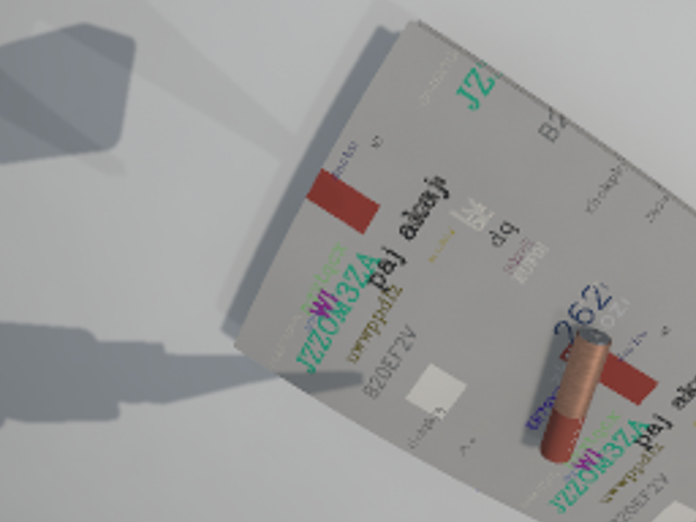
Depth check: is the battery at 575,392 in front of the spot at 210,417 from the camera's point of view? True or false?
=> true
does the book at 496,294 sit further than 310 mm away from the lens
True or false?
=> false
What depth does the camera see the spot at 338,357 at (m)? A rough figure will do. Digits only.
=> 0.20
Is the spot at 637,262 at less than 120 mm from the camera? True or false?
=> false
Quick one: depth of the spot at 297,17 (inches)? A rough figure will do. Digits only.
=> 7
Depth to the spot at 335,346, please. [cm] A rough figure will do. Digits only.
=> 20
